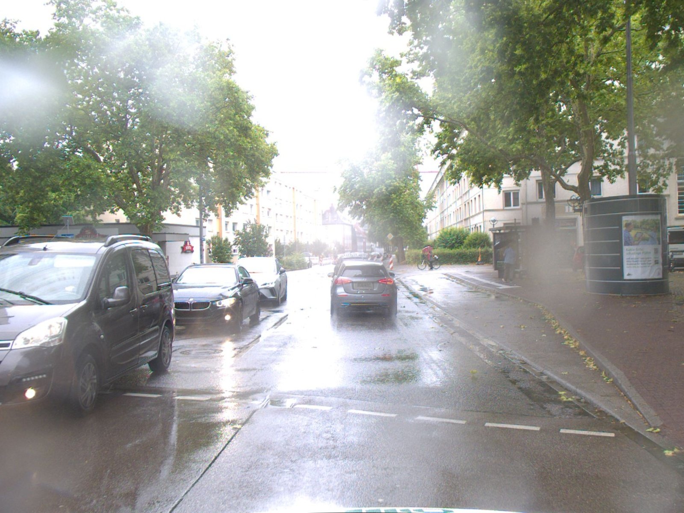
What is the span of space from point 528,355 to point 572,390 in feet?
8.49

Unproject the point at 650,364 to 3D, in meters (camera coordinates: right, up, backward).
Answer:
(3.79, -1.26, -8.38)

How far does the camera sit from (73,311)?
21.7ft

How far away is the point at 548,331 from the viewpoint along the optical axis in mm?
13688

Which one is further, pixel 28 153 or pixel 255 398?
pixel 28 153

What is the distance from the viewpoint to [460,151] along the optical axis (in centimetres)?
3655

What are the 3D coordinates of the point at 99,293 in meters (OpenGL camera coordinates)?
(-2.53, -0.37, -7.28)

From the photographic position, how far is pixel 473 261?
5949cm

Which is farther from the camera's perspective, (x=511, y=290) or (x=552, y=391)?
(x=511, y=290)

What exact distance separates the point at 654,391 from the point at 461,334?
6.65m

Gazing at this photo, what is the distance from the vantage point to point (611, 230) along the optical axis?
19570 millimetres

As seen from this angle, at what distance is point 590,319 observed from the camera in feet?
47.4

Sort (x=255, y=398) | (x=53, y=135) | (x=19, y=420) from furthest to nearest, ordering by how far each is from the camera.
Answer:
(x=53, y=135), (x=255, y=398), (x=19, y=420)

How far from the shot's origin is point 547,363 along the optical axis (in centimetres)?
950

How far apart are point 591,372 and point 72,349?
6.19 metres

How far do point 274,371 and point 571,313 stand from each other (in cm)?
940

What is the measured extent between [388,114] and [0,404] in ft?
73.5

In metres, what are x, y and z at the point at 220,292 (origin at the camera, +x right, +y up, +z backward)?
(-2.48, -0.70, -14.20)

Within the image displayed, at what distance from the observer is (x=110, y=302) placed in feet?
24.6

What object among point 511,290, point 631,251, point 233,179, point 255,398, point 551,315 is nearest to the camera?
point 255,398

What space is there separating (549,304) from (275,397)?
43.4 ft

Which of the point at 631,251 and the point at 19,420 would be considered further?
the point at 631,251

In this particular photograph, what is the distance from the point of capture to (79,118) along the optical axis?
4574cm
